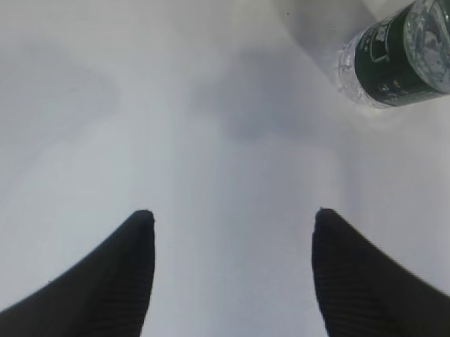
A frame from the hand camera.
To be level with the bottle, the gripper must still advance 9.5 centimeters.
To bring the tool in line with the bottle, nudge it right.
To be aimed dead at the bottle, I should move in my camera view up.
